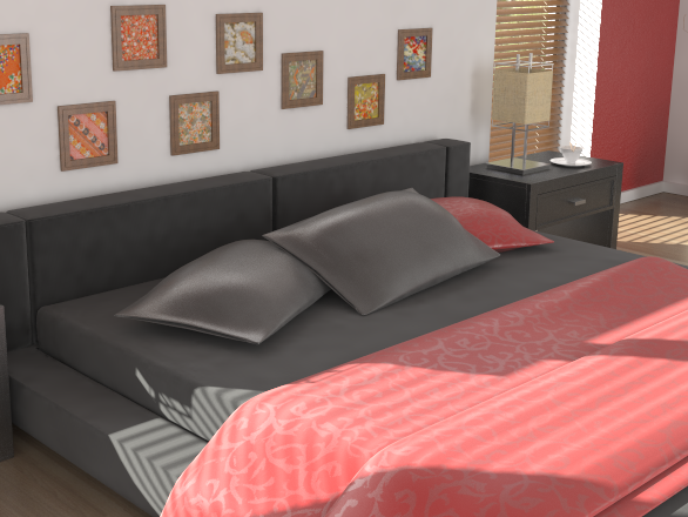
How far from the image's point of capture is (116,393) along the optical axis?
272cm

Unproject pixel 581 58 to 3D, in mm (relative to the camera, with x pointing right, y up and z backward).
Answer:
(1234, 1040, -5397)

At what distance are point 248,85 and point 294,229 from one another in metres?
0.72

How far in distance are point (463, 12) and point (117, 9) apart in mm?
1699

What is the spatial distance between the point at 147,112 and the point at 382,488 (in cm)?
179

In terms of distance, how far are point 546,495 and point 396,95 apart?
2526mm

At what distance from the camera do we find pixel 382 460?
204 cm

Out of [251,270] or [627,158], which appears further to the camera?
[627,158]

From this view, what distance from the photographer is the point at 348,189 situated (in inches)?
150

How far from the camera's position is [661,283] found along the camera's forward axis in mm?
3207

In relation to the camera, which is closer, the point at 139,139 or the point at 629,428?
the point at 629,428

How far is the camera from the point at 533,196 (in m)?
4.22

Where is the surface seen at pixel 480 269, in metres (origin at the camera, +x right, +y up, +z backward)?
(0.45, -0.04, -3.42)

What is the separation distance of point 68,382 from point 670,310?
1.68 metres

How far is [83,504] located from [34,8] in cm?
143

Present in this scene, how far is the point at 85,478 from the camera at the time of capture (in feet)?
8.73

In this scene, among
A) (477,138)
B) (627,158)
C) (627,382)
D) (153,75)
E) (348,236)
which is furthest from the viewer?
(627,158)

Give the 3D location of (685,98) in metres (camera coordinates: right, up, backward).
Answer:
(1.93, 0.91, -5.89)

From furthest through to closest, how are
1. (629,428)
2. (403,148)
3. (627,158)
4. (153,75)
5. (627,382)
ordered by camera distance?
(627,158) → (403,148) → (153,75) → (627,382) → (629,428)

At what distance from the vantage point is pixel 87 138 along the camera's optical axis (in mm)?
3213

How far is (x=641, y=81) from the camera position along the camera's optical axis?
569 centimetres

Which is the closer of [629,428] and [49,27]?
[629,428]

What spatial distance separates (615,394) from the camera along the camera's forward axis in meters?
2.34
